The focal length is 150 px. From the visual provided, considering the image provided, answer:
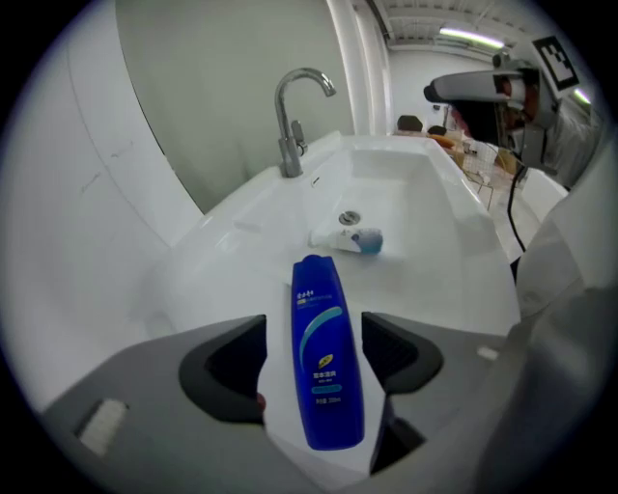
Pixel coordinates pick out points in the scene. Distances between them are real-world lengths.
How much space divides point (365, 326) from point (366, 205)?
0.420 meters

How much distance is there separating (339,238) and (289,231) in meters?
0.114

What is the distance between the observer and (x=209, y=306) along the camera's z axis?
16.8 centimetres

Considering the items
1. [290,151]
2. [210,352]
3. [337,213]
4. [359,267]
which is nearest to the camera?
[210,352]

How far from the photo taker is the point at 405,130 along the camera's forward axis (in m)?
1.825

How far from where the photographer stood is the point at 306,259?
163 mm

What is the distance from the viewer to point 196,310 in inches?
6.47

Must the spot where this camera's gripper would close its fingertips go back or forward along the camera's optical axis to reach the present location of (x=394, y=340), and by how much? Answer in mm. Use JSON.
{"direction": "back", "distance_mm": 56}

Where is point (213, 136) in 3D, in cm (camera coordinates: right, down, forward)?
(-28.8, -32.1, 31.8)

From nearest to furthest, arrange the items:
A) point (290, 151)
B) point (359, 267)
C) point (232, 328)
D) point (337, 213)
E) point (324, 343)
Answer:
point (232, 328), point (324, 343), point (359, 267), point (290, 151), point (337, 213)

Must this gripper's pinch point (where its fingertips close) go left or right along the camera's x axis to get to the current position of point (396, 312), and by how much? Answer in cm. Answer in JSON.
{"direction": "right", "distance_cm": 14.0}

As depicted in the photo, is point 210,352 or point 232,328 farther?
point 232,328

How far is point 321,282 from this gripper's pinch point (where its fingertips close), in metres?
0.031

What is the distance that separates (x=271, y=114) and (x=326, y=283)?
0.665 metres

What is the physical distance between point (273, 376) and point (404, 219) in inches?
17.18

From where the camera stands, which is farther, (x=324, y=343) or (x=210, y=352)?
(x=324, y=343)

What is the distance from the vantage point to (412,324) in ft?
0.196

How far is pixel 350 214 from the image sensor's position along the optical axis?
0.424 metres

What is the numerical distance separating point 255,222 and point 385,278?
0.282 m

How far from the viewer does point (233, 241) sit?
0.246 m

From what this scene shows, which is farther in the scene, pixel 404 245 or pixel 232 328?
pixel 404 245

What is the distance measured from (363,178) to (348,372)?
0.616 metres

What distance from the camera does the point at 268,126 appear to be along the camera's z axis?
0.463 metres

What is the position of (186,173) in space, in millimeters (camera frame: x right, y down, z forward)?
(-336, -195, 295)

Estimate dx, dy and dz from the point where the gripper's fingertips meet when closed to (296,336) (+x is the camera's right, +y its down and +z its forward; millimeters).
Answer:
(-20, 20, -4)

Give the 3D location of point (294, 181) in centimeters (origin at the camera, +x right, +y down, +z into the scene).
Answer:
(-4.5, -17.1, 36.8)

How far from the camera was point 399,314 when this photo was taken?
21.7cm
